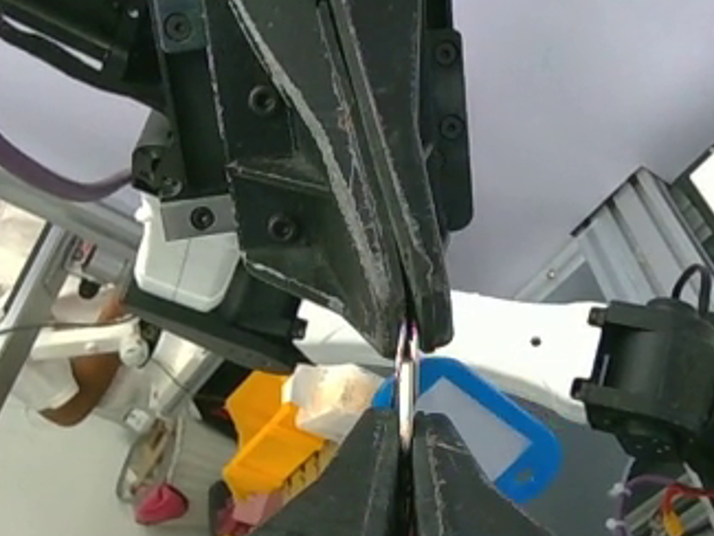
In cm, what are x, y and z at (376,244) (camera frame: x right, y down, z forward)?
(0.4, -0.4, 15.0)

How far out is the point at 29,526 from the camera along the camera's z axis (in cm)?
259.3

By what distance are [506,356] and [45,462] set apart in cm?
257.4

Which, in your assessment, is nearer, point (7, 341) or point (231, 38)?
point (231, 38)

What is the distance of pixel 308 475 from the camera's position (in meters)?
1.054

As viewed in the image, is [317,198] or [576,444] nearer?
[317,198]

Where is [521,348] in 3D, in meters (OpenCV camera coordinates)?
(0.101, 0.049, 0.524)

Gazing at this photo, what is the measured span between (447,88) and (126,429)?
119.90 inches

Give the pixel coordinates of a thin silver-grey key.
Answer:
(411, 389)

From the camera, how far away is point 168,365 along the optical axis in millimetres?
1494

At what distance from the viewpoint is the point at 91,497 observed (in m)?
2.794

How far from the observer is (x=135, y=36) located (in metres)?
0.268

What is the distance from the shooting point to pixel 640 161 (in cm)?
77.2

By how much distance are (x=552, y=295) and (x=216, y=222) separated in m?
0.635

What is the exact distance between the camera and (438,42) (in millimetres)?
214

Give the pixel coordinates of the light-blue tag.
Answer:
(488, 433)

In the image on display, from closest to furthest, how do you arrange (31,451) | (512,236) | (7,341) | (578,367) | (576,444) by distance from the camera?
(578,367) < (576,444) < (512,236) < (7,341) < (31,451)

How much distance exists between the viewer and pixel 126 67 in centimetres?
27.3

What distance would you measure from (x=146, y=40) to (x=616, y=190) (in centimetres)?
60.5
